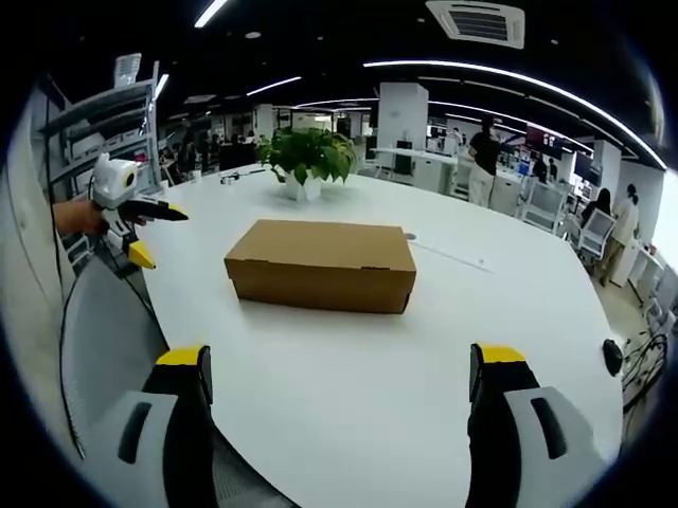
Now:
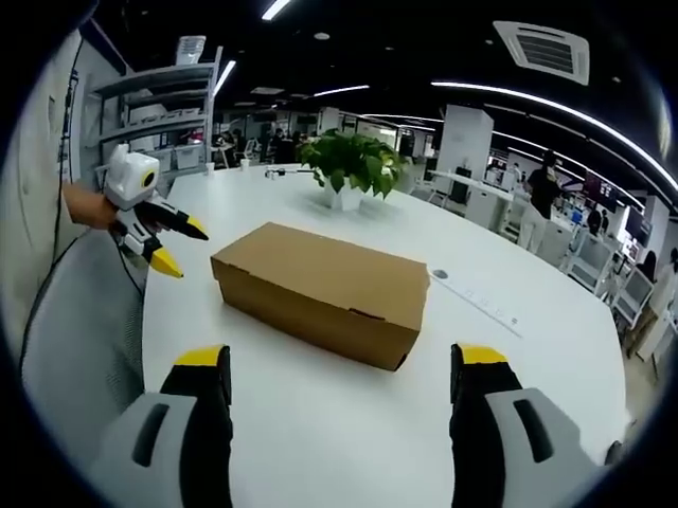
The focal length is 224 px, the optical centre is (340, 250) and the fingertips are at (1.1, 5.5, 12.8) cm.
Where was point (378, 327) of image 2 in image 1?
[384, 276]
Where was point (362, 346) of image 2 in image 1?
[371, 298]
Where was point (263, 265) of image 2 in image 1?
[276, 253]
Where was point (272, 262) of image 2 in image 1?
[283, 250]
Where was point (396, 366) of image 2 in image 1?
[402, 308]
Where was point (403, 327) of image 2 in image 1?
[404, 271]
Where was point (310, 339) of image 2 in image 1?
[324, 305]
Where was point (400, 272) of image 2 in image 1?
[383, 235]
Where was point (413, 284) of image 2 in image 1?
[397, 241]
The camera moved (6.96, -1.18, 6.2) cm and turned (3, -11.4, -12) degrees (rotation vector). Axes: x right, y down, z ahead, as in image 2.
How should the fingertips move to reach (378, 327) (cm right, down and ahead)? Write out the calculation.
Match in image 1: (384, 276)
Lens distortion: small
With the camera's turn undone = (384, 276) rotated by (-3, 11.4, 12) degrees = (425, 304)
Disparity in x = 425 - 378 = 47 px
Pixels from centre = 425 - 340 = 85 px
Depth = (focal length * move right - pixels from centre * move ahead) / disparity = (224 * 6.96 - 85 * 6.2) / 47 = (1559.04 - 527) / 47 = 1032.04 / 47 = 22.0 cm
Right of the camera ~ 4.0 cm
Down from the camera ~ 8.0 cm
Offset = (right, down, depth) - fingertips = (4.0, 8.0, 22.0) - (1.1, 5.5, 12.8) = (2.9, 2.5, 9.2) cm
Would closing now pinch that exact spot? no
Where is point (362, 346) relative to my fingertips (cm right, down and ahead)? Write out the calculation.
Match in image 1: (371, 298)
Lens distortion: small
With the camera's turn undone = (371, 298) rotated by (-3, 11.4, 12) degrees = (406, 323)
Disparity in x = 406 - 362 = 44 px
Pixels from centre = 406 - 340 = 66 px
Depth = (focal length * move right - pixels from centre * move ahead) / disparity = (224 * 6.96 - 66 * 6.2) / 44 = (1559.04 - 409.2) / 44 = 1149.84 / 44 = 26.1 cm
Right of the camera ~ 2.8 cm
Down from the camera ~ 12.1 cm
Offset = (right, down, depth) - fingertips = (2.8, 12.1, 26.1) - (1.1, 5.5, 12.8) = (1.7, 6.6, 13.3) cm
Would closing now pinch that exact spot? no
